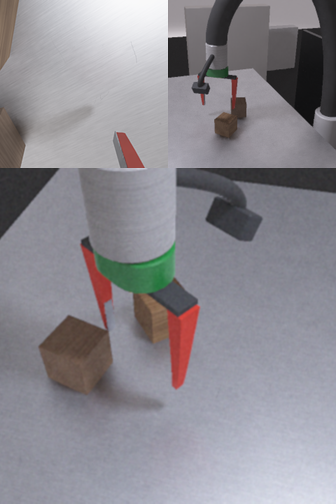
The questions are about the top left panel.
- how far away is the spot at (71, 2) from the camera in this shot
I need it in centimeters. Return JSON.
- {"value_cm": 12.6}
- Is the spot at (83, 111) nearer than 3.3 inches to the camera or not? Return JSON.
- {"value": false}
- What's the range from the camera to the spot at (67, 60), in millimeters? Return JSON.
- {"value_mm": 146}
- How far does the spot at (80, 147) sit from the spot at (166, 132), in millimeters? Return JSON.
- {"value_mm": 79}
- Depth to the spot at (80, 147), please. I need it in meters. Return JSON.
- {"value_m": 0.192}
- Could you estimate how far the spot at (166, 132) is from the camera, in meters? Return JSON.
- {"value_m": 0.189}
